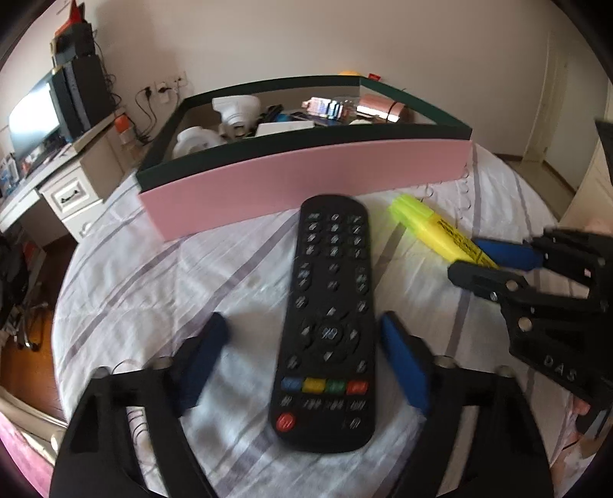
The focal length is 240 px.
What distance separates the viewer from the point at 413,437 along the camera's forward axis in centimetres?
7.0

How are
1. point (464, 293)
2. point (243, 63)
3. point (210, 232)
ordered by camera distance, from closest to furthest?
point (464, 293), point (210, 232), point (243, 63)

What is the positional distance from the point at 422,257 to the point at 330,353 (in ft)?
0.28

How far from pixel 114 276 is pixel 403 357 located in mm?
183

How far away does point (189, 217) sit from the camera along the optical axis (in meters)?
0.14

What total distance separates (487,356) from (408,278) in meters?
0.07

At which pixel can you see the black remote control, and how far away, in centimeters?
(328, 318), 10.1 centimeters

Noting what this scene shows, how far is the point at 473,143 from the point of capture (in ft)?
0.83

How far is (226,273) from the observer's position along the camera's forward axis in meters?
0.13

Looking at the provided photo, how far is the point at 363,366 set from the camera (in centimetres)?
8.7

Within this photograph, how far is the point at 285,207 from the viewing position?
0.538 feet

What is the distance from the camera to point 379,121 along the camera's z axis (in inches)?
8.81

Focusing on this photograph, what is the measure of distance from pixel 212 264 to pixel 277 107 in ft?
0.68

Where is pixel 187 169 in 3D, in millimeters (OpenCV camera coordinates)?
(-67, -49, 123)

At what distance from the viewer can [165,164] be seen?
0.12m

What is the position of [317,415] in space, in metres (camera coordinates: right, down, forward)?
(0.006, 0.064, 0.076)

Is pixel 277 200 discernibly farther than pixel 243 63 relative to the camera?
No

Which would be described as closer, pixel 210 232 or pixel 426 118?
pixel 210 232
